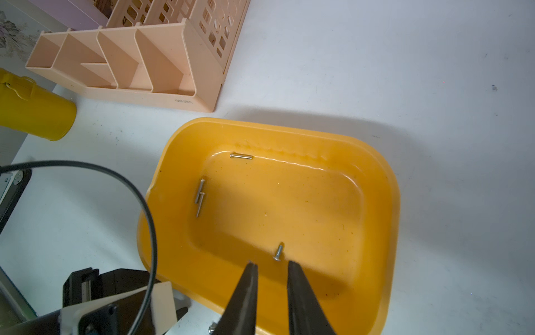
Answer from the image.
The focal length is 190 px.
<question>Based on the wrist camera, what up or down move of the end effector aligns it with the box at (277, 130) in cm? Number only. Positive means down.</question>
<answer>-3.4</answer>
